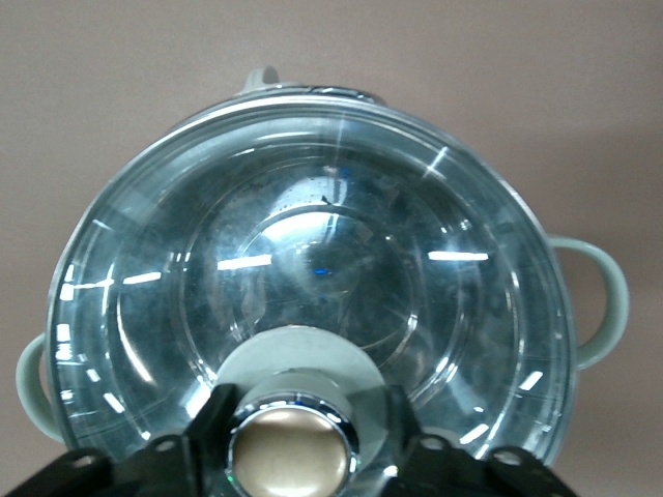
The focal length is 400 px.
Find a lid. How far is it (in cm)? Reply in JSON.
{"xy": [316, 207], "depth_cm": 21.2}
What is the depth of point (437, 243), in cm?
20.5
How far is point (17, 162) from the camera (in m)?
0.301
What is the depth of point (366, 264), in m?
0.221
